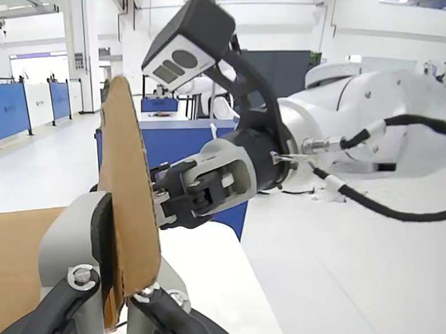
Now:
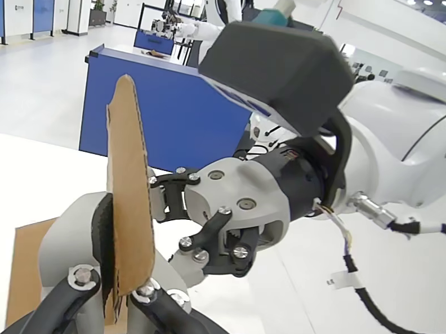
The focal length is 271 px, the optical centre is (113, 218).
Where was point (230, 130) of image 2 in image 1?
hidden
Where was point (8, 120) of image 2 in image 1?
[40, 198]
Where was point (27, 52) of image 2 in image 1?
[51, 137]
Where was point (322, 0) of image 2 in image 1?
[313, 24]
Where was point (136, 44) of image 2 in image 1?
[143, 109]
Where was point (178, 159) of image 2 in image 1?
hidden
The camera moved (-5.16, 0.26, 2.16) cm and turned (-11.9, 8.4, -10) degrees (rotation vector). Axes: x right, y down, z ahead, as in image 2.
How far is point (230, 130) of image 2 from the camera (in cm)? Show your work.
Same point in image 1: hidden, so can't triangulate
Depth by eye: about 100.6 cm
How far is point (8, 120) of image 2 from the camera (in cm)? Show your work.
Same point in image 1: (40, 198)
Lens distortion: small
Corrected for the turn = (40, 198) rotated by (11.9, -8.4, 10) degrees = (1, 120)
Parallax in x = 1 - 8 = -7 px, too small to triangulate
Depth by eye: about 230.8 cm
